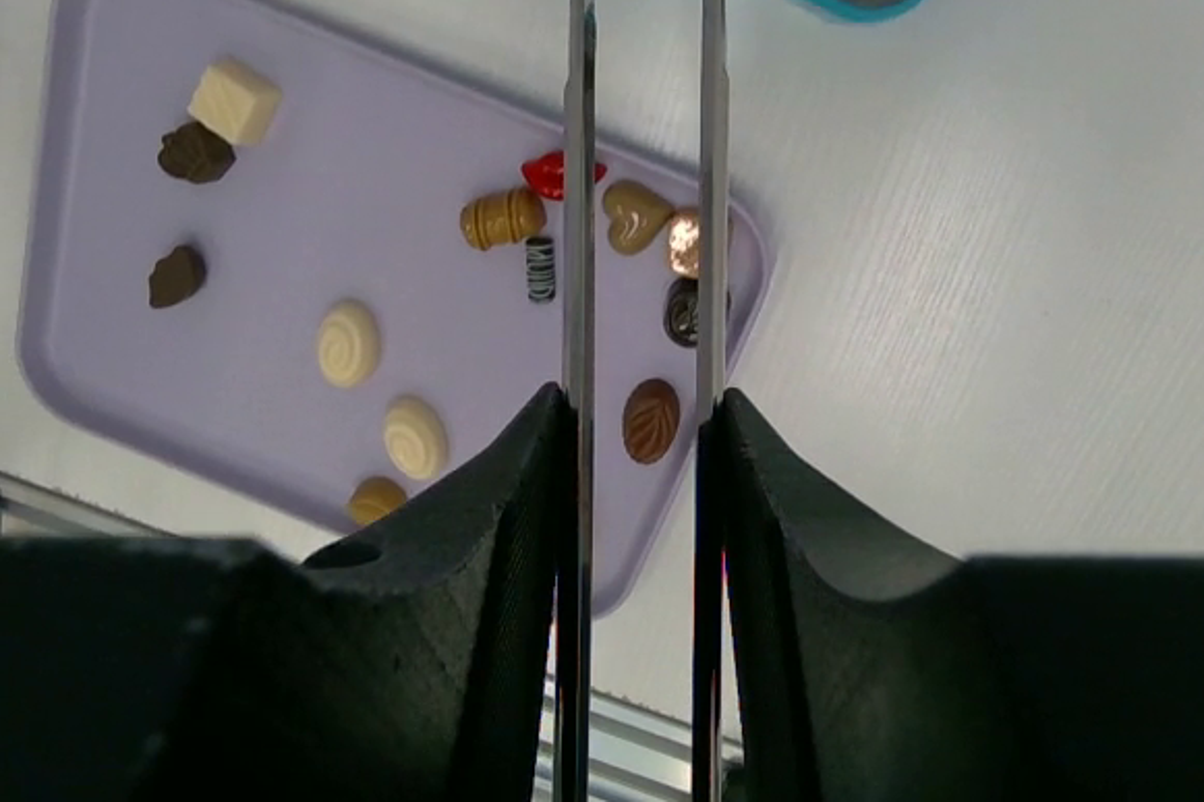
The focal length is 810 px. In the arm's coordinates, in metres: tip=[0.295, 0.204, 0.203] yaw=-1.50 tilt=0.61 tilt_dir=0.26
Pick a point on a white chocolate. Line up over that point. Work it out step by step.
White chocolate: pixel (233, 102)
Going straight down, the gripper lands at: (713, 225)
Offset right in the image ≈ -0.189 m
Offset up in the image ≈ 0.046 m
Image right, in the arm's axes = (cos(yaw), sin(yaw)) = (cos(-1.50), sin(-1.50)) = (0.071, -0.997)
Image up, in the arm's axes = (-sin(yaw), cos(yaw)) = (0.997, 0.071)
Move = offset right · image right + offset up · image up = -0.189 · (0.071, -0.997) + 0.046 · (0.997, 0.071) = (0.032, 0.192) m
New position = tip + move = (0.295, 0.204) + (0.032, 0.192) = (0.327, 0.396) m
Length of the move = √(0.032² + 0.192²) = 0.195 m
Already lined up (within 0.02 m)? 0.195 ≥ 0.02, so no
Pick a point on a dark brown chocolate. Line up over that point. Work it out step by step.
Dark brown chocolate: pixel (195, 154)
Going straight down, the gripper lands at: (713, 225)
Offset right in the image ≈ -0.208 m
Offset up in the image ≈ 0.027 m
Image right, in the arm's axes = (cos(yaw), sin(yaw)) = (cos(-1.50), sin(-1.50)) = (0.071, -0.997)
Image up, in the arm's axes = (-sin(yaw), cos(yaw)) = (0.997, 0.071)
Move = offset right · image right + offset up · image up = -0.208 · (0.071, -0.997) + 0.027 · (0.997, 0.071) = (0.012, 0.209) m
New position = tip + move = (0.295, 0.204) + (0.012, 0.209) = (0.307, 0.413) m
Length of the move = √(0.012² + 0.209²) = 0.209 m
Already lined up (within 0.02 m)? 0.209 ≥ 0.02, so no
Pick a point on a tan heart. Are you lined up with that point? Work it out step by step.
Tan heart: pixel (639, 212)
Going straight down, the gripper lands at: (713, 225)
Offset right in the image ≈ -0.029 m
Offset up in the image ≈ 0.006 m
Image right, in the arm's axes = (cos(yaw), sin(yaw)) = (cos(-1.50), sin(-1.50)) = (0.071, -0.997)
Image up, in the arm's axes = (-sin(yaw), cos(yaw)) = (0.997, 0.071)
Move = offset right · image right + offset up · image up = -0.029 · (0.071, -0.997) + 0.006 · (0.997, 0.071) = (0.004, 0.029) m
New position = tip + move = (0.295, 0.204) + (0.004, 0.029) = (0.299, 0.233) m
Length of the move = √(0.004² + 0.029²) = 0.029 m
Lined up (within 0.02 m)? 0.029 ≥ 0.02, so no
